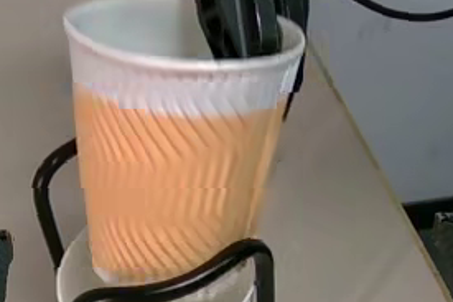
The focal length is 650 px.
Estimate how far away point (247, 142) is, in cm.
18.0
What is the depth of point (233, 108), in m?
0.17
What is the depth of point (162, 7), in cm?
21.3
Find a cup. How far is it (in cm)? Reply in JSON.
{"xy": [175, 124], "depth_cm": 17.1}
